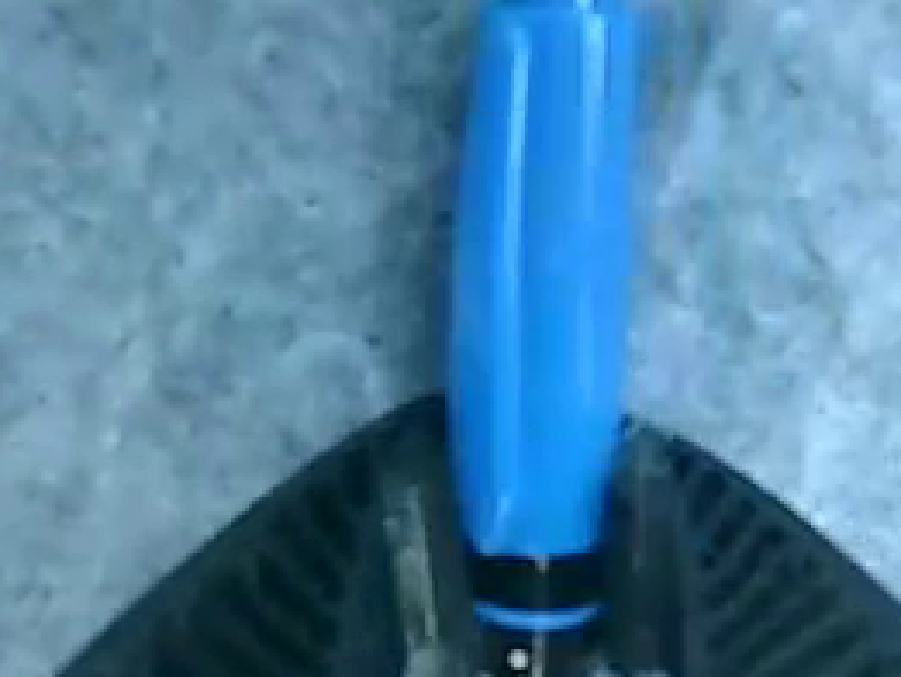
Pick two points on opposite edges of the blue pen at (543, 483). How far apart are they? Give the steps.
True span ≈ 1.1 cm
Endpoints: (456, 480), (607, 486)
Apparent span = sqrt((607 - 456)^2 + (486 - 480)^2) = 151 px
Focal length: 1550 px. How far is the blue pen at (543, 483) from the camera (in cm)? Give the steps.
Depth = focal length * true span / apparent span = 1550 * 1.1 / 151 = 11.3 cm
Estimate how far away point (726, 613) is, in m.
0.10
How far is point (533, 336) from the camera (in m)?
0.10
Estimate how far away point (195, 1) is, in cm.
11.3
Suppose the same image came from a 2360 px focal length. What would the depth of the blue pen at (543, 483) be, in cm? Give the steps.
Depth = focal length * true span / apparent span = 2360 * 1.1 / 151 = 17.2 cm
